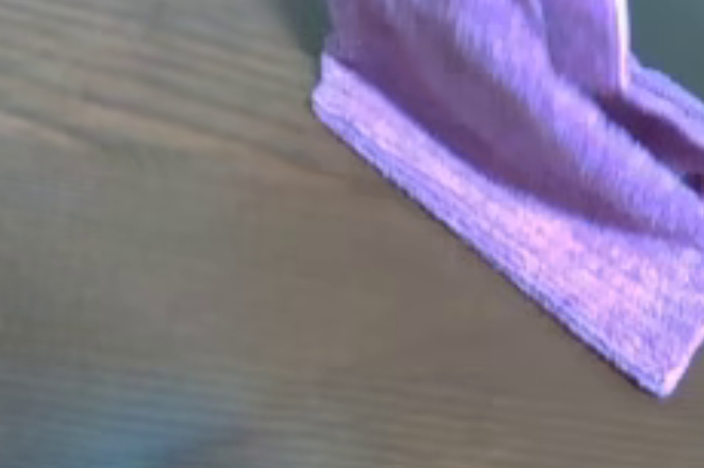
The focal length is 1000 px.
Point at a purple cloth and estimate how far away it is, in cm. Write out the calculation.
Pixel: (528, 87)
Opposite edges: (362, 156), (626, 2)
Apparent size = √((626 − 362)² + (156 − 2)²) = 306 px
Physical size ≈ 9.8 cm
Depth = focal length × physical size / apparent size = 1000 × 9.8 / 306 = 32.0 cm
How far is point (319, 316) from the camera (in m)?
0.299
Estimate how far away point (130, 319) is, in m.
0.275
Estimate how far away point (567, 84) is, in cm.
31.3
